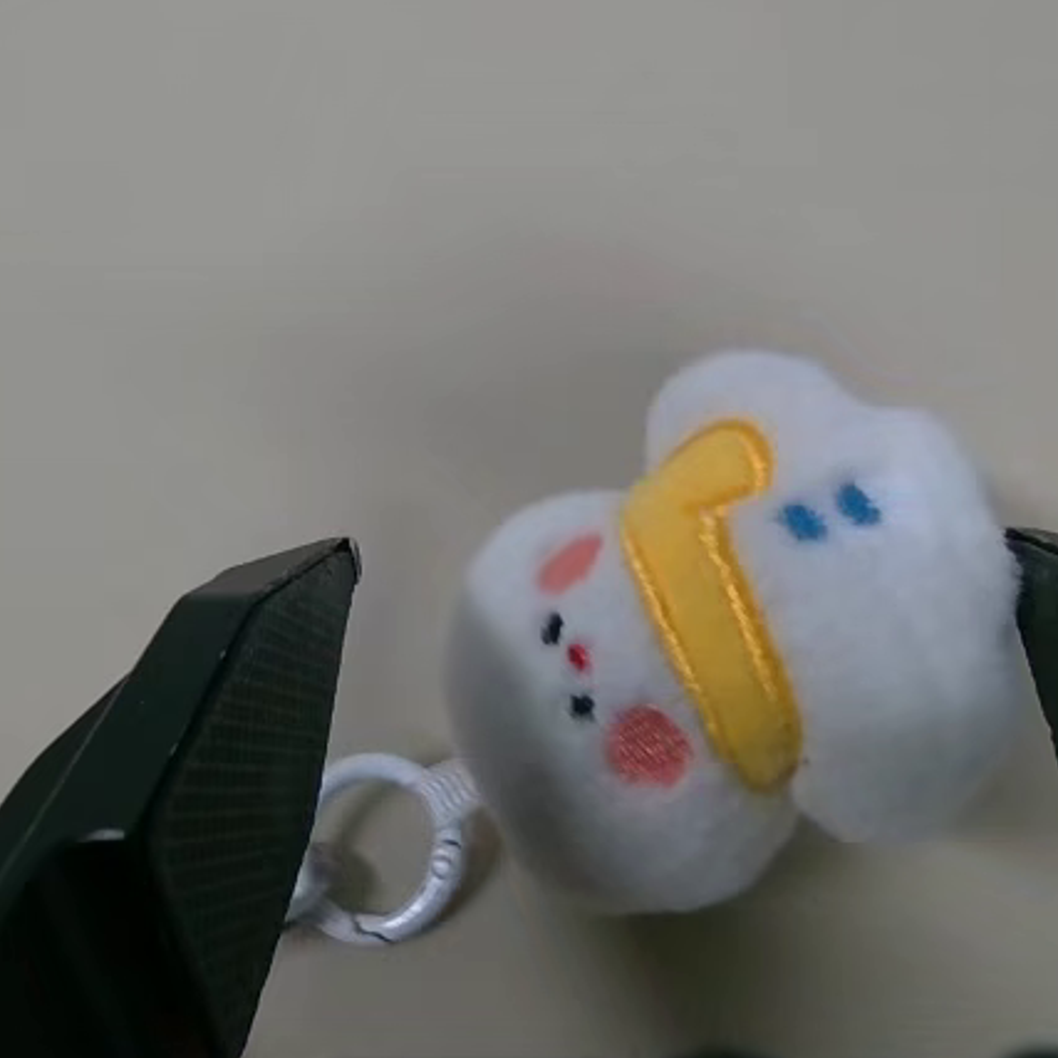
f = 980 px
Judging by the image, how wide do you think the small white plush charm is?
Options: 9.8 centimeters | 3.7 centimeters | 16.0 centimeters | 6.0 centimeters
6.0 centimeters
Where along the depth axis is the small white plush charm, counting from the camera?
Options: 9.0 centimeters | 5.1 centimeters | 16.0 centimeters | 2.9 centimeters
9.0 centimeters
